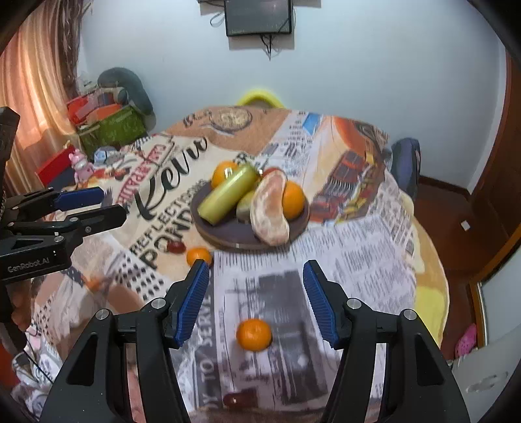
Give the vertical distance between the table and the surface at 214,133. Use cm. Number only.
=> 1.9
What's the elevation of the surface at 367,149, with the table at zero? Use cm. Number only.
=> 1.6
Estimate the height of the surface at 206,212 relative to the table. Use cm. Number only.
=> 3.5
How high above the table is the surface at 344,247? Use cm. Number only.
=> 0.0
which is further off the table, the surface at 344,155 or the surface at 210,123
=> surface at 210,123
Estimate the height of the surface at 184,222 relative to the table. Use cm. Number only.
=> 0.0
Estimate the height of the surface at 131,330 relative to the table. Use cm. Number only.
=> 16.4
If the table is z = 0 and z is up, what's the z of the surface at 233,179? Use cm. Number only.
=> 5.6
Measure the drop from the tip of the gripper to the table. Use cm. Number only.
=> 11.3
